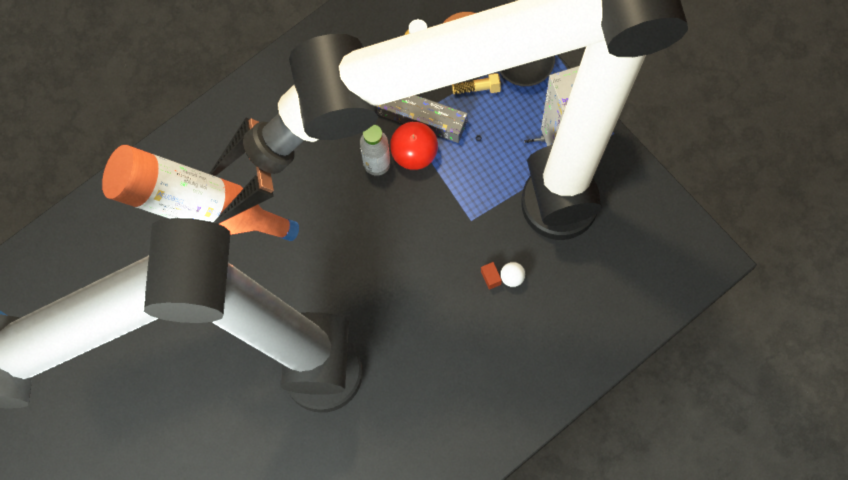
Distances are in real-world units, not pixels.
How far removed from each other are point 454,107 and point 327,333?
51.7 centimetres

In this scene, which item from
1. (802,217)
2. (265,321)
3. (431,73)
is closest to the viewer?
(431,73)

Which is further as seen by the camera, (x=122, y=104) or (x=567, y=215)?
(x=122, y=104)

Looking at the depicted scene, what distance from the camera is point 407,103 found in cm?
234.9

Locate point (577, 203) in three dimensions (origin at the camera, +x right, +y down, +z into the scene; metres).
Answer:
(0.240, -0.057, 2.173)

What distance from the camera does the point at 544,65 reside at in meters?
2.396

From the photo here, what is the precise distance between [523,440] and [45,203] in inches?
62.51

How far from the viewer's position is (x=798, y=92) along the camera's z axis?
3.367 meters

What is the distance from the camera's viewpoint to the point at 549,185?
218.1 cm

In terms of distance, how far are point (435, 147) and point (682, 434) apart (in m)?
1.152

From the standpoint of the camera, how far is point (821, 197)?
129.36 inches

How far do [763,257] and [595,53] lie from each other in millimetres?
1634

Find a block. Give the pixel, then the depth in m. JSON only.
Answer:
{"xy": [491, 275], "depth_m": 2.267}

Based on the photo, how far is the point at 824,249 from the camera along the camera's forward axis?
3247 mm

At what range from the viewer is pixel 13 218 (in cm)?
331.1

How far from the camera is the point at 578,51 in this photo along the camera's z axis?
11.194ft

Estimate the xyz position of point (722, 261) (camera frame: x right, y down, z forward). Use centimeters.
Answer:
(49.2, 3.5, 229.3)

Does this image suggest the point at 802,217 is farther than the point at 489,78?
Yes
